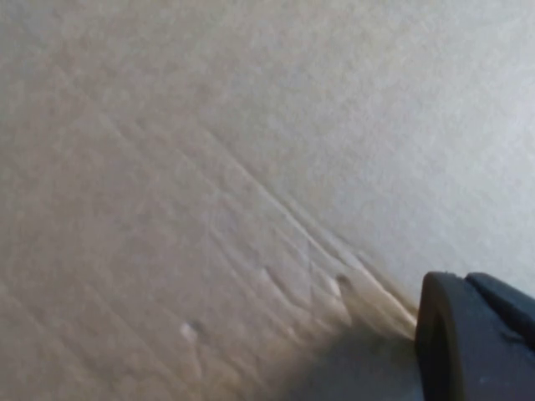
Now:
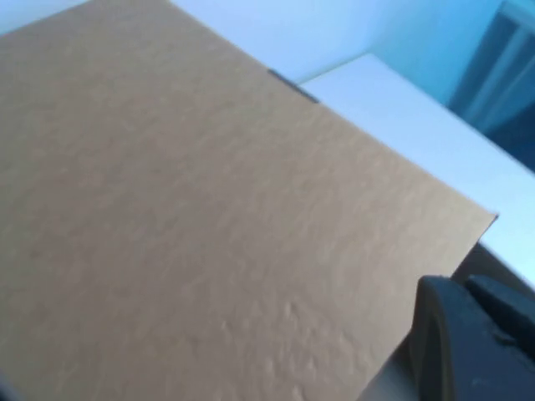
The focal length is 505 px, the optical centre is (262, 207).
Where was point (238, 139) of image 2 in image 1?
out of view
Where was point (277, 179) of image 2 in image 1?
out of view
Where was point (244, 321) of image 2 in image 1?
[302, 263]
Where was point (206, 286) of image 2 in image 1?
[215, 175]
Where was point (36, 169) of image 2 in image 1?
out of view
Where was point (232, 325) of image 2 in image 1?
[276, 272]
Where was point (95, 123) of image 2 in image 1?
out of view
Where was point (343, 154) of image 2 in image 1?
out of view
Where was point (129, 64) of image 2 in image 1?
out of view
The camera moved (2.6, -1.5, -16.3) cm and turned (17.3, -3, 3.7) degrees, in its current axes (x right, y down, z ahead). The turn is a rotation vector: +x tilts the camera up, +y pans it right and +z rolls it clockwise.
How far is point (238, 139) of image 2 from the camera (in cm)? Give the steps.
Same point in image 1: out of view, so can't triangulate
Depth ~ 34.7 cm
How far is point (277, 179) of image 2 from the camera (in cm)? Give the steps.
Same point in image 1: out of view, so can't triangulate
Depth ~ 33.1 cm
